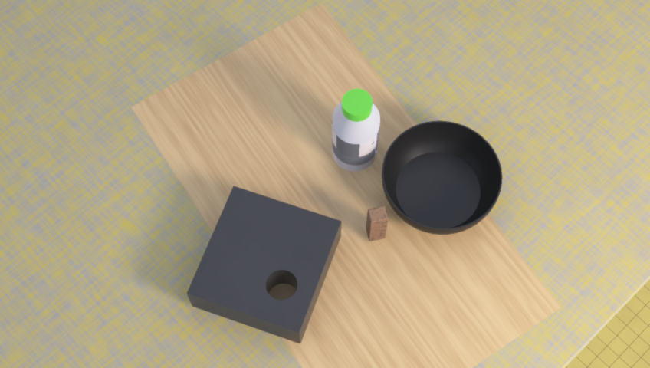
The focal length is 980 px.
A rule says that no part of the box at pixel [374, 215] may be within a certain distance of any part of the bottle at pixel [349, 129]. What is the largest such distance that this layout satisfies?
around 6.6 cm
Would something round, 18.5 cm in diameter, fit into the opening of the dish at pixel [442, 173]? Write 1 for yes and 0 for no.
0
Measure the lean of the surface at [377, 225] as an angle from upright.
around 1 deg
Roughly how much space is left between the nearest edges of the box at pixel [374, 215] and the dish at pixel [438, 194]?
around 1.1 cm
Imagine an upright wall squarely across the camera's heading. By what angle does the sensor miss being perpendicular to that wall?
around 25 deg
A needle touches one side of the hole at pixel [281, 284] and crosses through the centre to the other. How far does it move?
around 3.1 cm
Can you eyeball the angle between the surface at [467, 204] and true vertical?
around 90 deg
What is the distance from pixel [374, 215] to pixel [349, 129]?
around 8.9 cm
